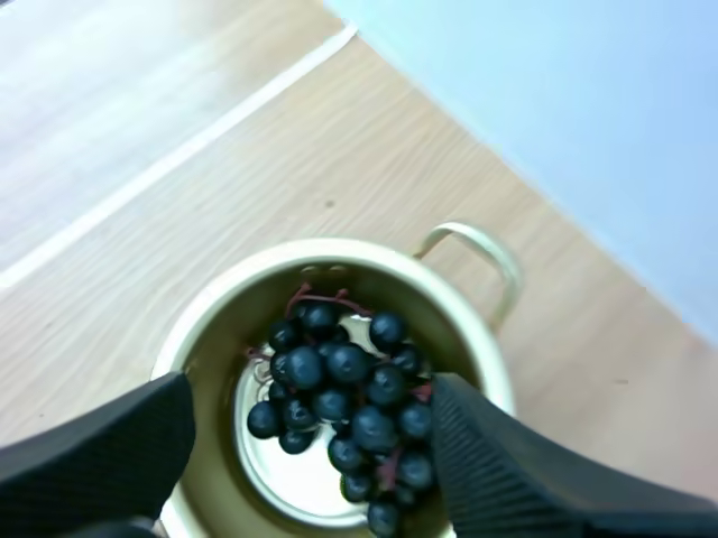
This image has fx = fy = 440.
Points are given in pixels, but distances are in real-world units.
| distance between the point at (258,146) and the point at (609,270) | 0.259 m |
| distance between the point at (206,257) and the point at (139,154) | 0.101 m |
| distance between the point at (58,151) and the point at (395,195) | 0.253 m |
